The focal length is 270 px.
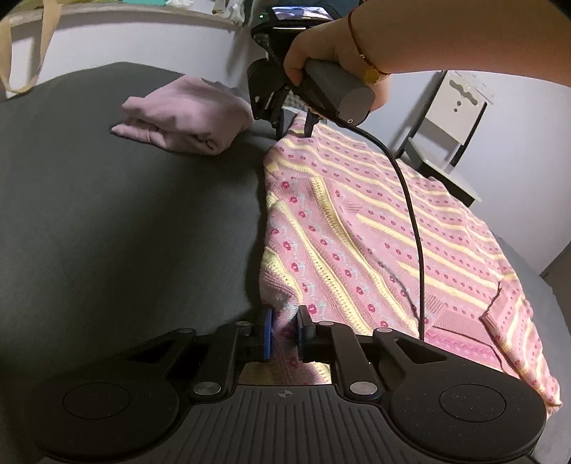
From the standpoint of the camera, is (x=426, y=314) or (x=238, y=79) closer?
(x=426, y=314)

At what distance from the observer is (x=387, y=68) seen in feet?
0.465

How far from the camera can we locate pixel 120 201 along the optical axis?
17.2 centimetres

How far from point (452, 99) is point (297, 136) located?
1.404 m

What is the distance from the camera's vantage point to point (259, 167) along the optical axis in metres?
0.281

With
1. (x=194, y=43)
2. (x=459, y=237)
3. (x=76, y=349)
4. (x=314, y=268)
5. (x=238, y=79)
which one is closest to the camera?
(x=76, y=349)

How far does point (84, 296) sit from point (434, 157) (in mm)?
1536

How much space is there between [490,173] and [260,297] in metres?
1.951

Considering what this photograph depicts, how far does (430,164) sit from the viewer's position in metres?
1.033

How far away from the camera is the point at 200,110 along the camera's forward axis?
0.783 ft

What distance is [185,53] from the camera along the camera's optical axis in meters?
0.670

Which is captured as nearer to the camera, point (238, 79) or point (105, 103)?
point (105, 103)

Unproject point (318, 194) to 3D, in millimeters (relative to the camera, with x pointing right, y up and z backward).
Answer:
(30, 50, -245)

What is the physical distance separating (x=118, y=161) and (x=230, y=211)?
11.8 centimetres

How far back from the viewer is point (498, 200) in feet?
4.844

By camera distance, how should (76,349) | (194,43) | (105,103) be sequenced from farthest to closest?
(194,43) > (105,103) > (76,349)

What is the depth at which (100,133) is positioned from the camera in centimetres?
21.5

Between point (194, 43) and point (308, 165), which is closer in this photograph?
point (308, 165)

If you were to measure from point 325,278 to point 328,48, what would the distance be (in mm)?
175

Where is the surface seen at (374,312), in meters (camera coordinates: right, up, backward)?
(0.067, -0.049, -0.187)

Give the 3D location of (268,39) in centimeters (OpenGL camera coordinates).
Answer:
(-1.6, 19.4, -19.2)

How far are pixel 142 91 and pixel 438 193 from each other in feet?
1.802

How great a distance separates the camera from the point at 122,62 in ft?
1.353
